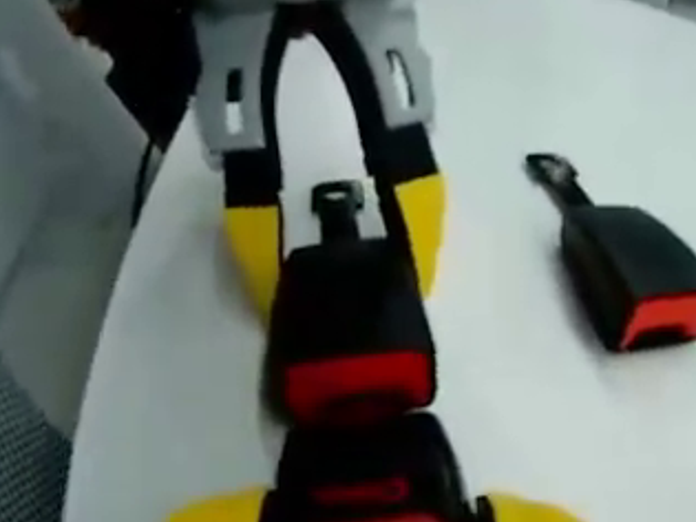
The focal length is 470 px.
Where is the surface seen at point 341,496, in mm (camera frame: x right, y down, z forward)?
(-2, 56, 101)

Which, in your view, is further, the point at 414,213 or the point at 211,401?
the point at 414,213

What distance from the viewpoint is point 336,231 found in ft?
0.71

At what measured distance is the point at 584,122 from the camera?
32.3cm

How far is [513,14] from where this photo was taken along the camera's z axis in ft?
2.31

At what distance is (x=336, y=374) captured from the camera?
12.8 cm

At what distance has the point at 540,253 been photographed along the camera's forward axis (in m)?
0.20

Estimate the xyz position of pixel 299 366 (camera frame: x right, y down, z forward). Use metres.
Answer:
(-0.014, 0.029, 0.128)

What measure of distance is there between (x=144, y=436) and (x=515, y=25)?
2.349ft

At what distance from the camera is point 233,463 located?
0.14m

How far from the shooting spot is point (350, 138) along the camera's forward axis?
0.32 m

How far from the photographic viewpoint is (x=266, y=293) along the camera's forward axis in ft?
0.58

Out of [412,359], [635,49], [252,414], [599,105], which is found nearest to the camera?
[412,359]

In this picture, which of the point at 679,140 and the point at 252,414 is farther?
the point at 679,140

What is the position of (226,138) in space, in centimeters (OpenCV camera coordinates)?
(-4.7, -4.8, 17.3)

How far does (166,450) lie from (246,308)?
0.07 meters

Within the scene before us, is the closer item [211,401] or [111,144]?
[211,401]

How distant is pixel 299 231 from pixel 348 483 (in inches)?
5.79

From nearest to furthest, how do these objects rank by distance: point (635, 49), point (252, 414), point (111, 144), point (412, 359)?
point (412, 359) → point (252, 414) → point (111, 144) → point (635, 49)

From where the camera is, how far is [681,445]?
121mm

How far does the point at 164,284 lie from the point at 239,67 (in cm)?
10.6

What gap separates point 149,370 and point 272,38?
0.14m

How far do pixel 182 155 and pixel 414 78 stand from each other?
0.681 ft
